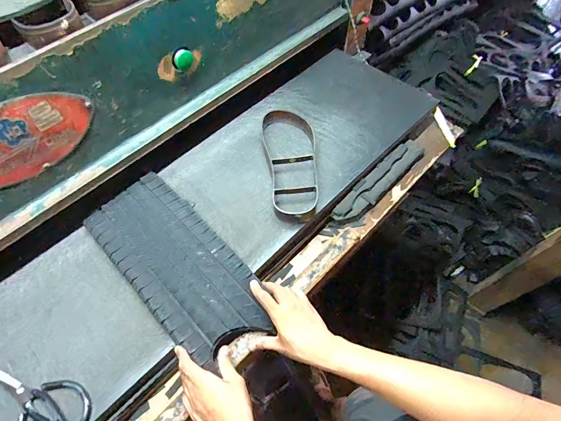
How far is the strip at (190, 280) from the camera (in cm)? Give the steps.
Edges: (150, 172), (272, 331)
True size ≈ 37.6 cm
Apparent size = √((272 - 150)² + (331 - 172)²) = 200 px
Focal length ≈ 330 px
Depth = focal length · true size / apparent size = 330 · 37.6 / 200 = 62.0 cm
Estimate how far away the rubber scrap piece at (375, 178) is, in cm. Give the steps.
Edges: (338, 221), (417, 142)
True size ≈ 25.6 cm
Apparent size = √((417 - 338)² + (221 - 142)²) = 112 px
Depth = focal length · true size / apparent size = 330 · 25.6 / 112 = 75.4 cm
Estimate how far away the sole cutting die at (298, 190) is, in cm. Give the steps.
Edges: (286, 110), (294, 218)
True size ≈ 23.8 cm
Apparent size = √((294 - 286)² + (218 - 110)²) = 108 px
Depth = focal length · true size / apparent size = 330 · 23.8 / 108 = 72.7 cm
